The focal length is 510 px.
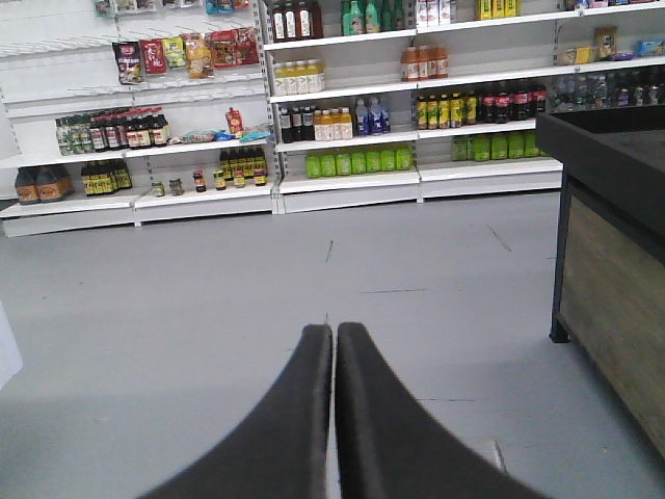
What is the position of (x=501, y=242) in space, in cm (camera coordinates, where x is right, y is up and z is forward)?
(82.4, -4.2, 249.2)

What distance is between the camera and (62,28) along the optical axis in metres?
3.25

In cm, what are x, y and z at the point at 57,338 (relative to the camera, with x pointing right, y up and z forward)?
(-112.3, -43.0, 213.6)

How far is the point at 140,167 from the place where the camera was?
3.57m

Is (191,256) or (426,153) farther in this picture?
(426,153)

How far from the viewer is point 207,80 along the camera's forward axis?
3342 millimetres

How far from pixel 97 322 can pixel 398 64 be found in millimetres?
2299

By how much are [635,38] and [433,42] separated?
1.22 m

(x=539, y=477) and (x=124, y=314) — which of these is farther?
(x=124, y=314)

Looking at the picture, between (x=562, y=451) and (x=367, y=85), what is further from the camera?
(x=367, y=85)

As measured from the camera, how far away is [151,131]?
3210mm

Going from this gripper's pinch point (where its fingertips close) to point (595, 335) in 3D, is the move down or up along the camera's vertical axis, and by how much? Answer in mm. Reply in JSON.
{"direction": "down", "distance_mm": 240}

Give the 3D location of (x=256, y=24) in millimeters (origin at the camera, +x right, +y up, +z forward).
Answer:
(-467, 1312, 3231)

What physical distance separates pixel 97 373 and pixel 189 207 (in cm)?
161.6

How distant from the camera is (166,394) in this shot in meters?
1.64

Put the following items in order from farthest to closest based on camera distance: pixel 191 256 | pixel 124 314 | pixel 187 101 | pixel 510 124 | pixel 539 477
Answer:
pixel 187 101, pixel 510 124, pixel 191 256, pixel 124 314, pixel 539 477

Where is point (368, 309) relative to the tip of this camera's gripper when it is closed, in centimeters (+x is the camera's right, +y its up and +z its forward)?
(14.6, -26.5, 189.2)

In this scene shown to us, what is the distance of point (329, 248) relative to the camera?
2.64 meters

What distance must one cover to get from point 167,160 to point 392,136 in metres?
1.55

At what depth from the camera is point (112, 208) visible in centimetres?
328.6

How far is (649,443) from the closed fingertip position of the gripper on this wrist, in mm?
1312

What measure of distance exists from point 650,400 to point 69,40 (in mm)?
3561

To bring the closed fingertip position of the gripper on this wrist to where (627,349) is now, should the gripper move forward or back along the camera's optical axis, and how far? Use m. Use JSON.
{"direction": "forward", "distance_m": 1.097}

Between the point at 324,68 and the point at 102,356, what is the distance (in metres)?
2.19

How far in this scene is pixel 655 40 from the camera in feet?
10.34

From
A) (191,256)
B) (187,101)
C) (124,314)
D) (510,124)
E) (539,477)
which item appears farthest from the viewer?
(187,101)

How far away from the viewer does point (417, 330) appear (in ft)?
6.04
